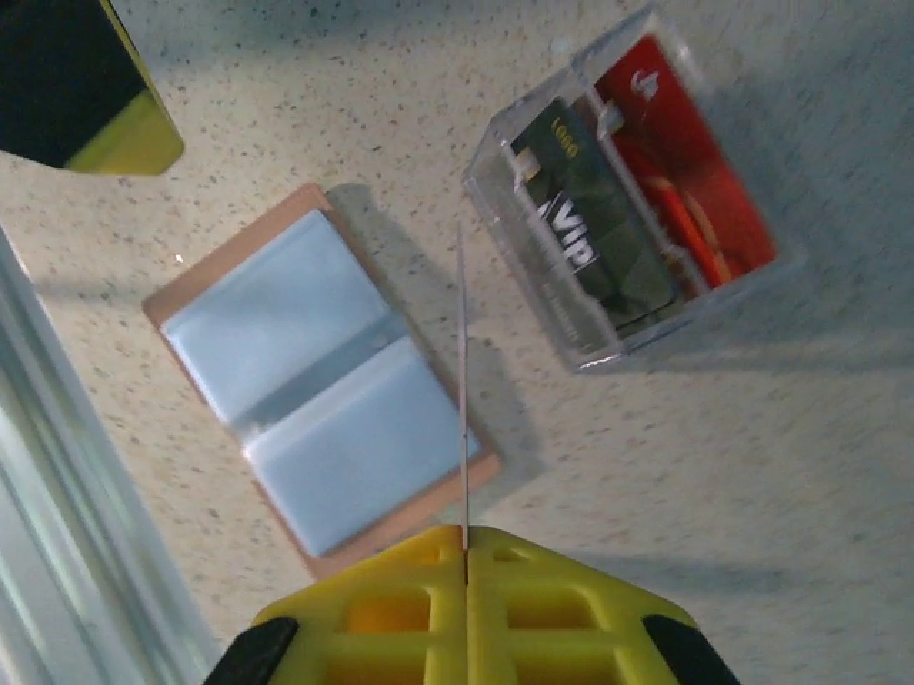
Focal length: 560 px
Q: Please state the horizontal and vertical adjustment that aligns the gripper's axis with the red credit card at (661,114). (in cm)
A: right: 6.9, up: 6.0
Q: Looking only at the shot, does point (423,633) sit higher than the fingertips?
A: Nope
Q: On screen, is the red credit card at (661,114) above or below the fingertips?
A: Above
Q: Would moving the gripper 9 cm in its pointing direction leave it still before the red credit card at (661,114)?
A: Yep
